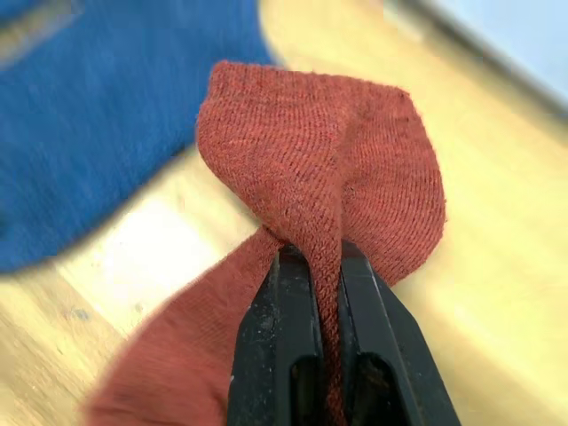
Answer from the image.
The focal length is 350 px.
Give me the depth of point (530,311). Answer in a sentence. It's roughly 121 mm from the lens.
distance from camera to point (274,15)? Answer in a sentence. The camera is 159 mm from point (274,15).
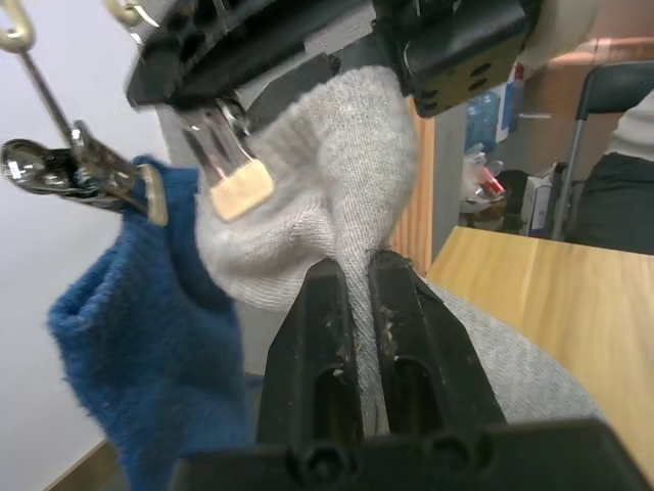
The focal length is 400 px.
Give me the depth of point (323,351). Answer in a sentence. It's roughly 68 mm from the lens.
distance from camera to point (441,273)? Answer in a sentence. The camera is 423 mm from point (441,273).
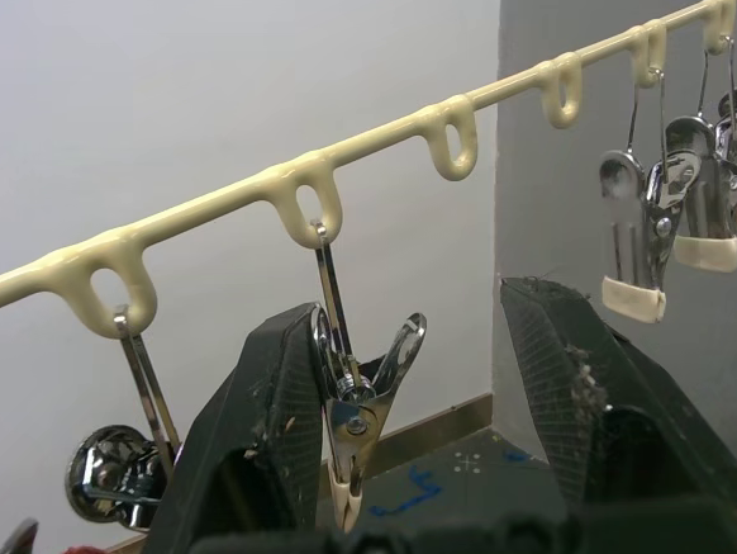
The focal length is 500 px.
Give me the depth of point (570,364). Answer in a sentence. It's roughly 69 mm from the lens.
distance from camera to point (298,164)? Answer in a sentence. The camera is 87 mm from point (298,164).
